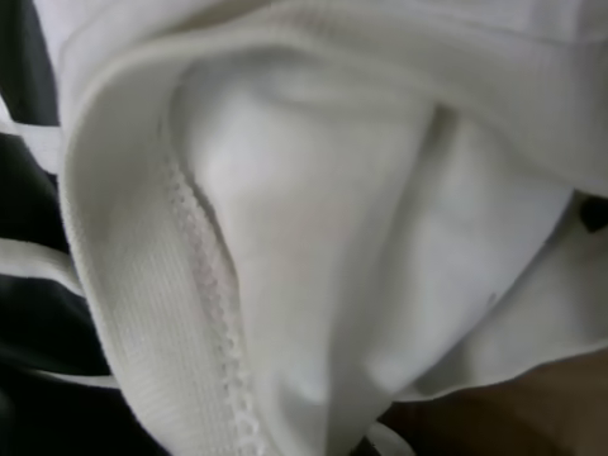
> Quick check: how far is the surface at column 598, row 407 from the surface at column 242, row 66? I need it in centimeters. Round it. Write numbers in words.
Eleven centimetres.
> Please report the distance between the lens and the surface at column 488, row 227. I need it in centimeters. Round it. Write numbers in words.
Nine centimetres.
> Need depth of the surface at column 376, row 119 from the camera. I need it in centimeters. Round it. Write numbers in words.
Nine centimetres.
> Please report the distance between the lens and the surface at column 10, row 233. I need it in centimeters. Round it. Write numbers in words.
Thirteen centimetres.
